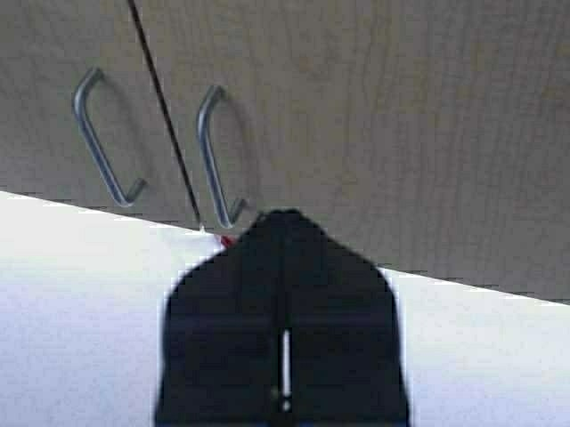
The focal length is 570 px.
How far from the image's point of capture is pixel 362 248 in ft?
1.45

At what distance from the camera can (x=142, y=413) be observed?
0.65m

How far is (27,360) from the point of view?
2.282 feet

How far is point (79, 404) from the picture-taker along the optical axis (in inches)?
26.12

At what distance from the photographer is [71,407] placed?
26.07 inches
